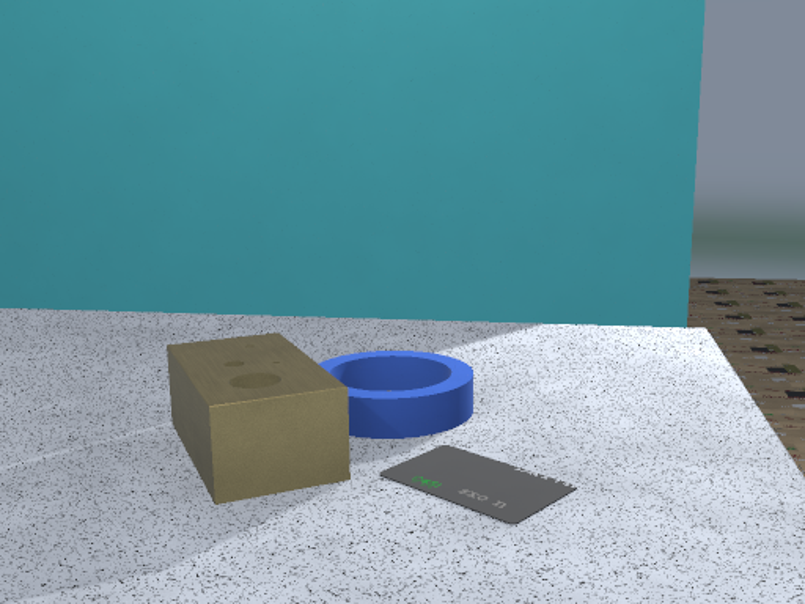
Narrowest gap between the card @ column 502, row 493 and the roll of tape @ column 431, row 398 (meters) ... 0.02
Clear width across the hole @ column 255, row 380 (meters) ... 0.03
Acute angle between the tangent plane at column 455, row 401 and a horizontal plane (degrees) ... 90
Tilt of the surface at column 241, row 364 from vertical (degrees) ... 87
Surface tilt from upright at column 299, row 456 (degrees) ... 0
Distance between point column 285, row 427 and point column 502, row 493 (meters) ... 0.11
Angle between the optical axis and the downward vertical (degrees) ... 78
